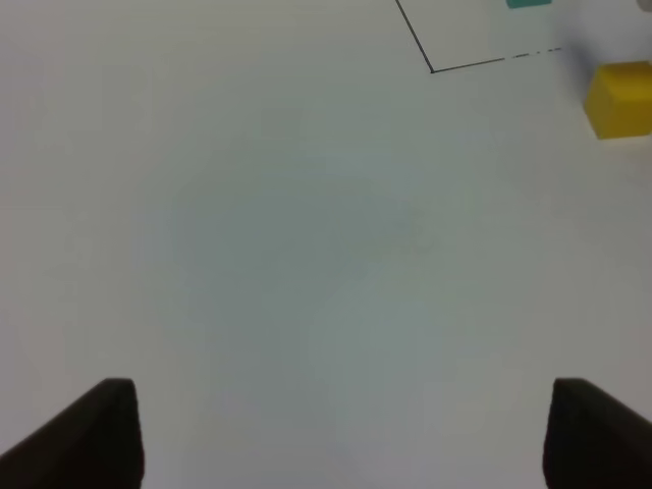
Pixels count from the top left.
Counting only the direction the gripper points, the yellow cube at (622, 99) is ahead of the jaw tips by 368 mm.
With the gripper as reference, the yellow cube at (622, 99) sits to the right.
